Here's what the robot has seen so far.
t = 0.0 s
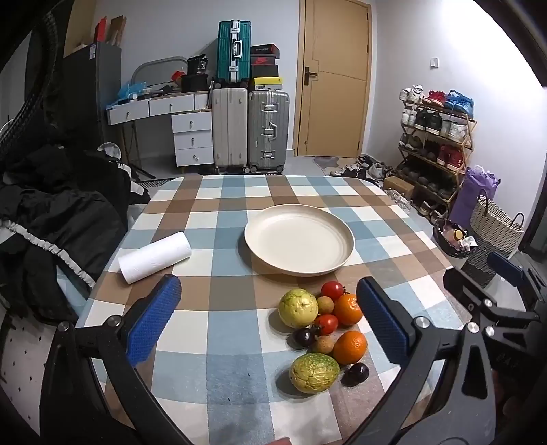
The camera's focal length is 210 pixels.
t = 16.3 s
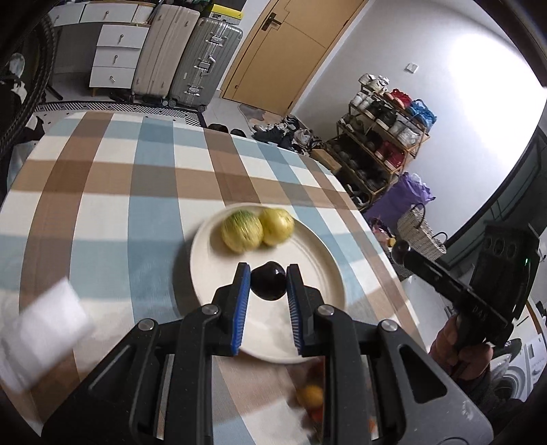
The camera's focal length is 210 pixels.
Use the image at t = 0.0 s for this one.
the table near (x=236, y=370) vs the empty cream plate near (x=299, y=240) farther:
the empty cream plate
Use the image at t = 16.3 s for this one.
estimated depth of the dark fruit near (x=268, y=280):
11.8 cm
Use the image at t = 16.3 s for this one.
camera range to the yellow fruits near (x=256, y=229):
22.3 cm
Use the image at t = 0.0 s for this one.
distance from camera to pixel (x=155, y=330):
7.3 cm
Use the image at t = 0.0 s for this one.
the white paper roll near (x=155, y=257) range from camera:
28.1 cm
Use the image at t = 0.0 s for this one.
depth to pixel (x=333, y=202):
52.1 cm
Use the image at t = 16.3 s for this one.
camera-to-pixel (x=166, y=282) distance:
17.6 cm
